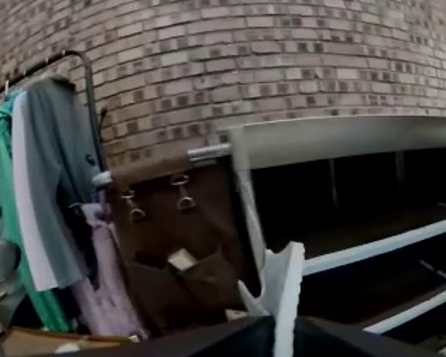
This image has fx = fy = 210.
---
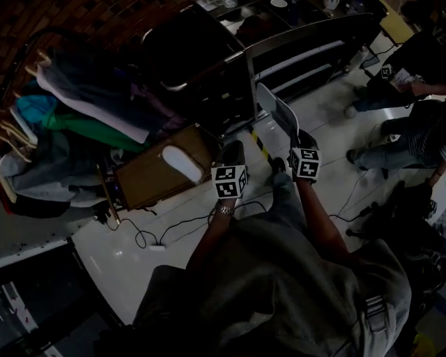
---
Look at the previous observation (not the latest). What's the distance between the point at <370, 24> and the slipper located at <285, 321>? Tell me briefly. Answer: Roughly 129.2cm.
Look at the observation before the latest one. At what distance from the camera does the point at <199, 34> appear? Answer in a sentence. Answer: The depth is 86.5cm.
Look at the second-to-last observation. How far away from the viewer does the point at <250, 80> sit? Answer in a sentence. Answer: The point at <250, 80> sits about 87.5cm away.
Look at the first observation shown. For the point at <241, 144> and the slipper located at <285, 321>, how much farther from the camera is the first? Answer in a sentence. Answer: It's 29.5cm deeper.
